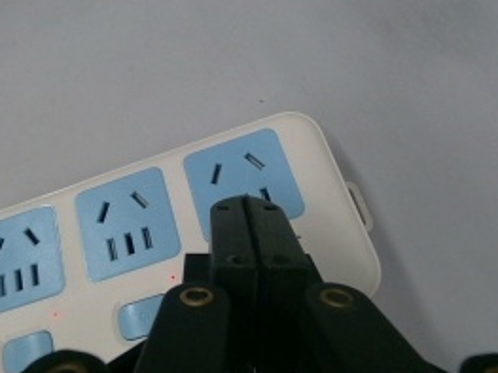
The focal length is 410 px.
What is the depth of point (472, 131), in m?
0.16
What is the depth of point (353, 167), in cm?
16.3
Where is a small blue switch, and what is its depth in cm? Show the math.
Location: (25, 347)
Opposite edges: (3, 362), (50, 339)
Size in the image = √((50 − 3)² + (362 − 339)²) = 52 px
Actual size ≈ 1.8 cm
Distance = focal length × actual size / size in the image = 410 × 1.8 / 52 = 14.2 cm
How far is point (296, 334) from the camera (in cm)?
7.2
